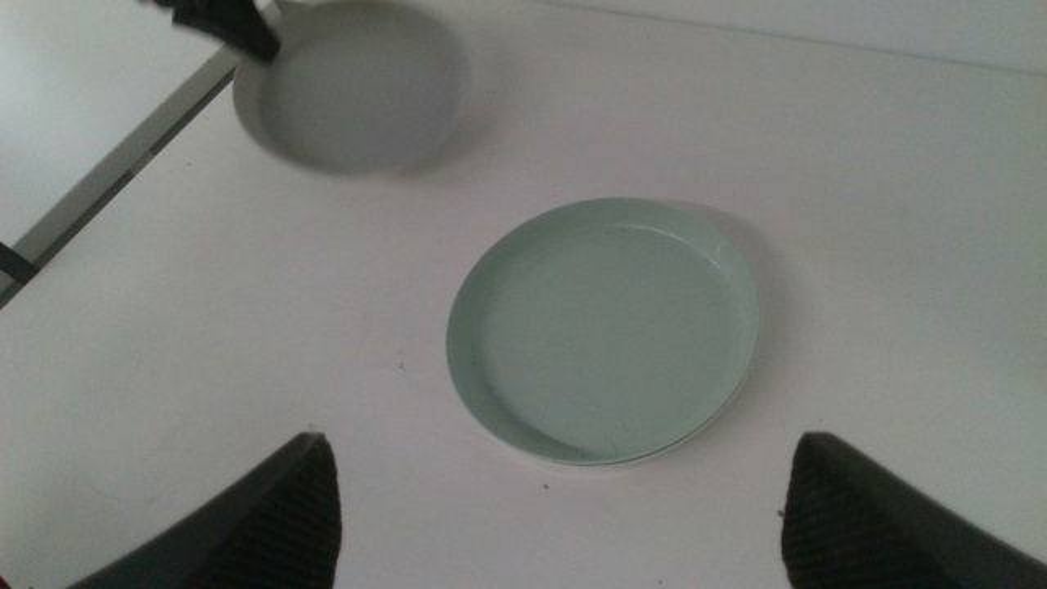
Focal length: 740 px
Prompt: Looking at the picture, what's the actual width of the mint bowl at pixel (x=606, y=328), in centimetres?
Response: 18.3 centimetres.

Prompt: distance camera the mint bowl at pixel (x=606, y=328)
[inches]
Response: 17.8 inches.

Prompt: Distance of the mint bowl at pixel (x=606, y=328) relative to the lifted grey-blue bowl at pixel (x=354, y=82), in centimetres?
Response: 30.9 centimetres.

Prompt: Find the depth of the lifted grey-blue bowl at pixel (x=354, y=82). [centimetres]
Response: 60.4 centimetres.

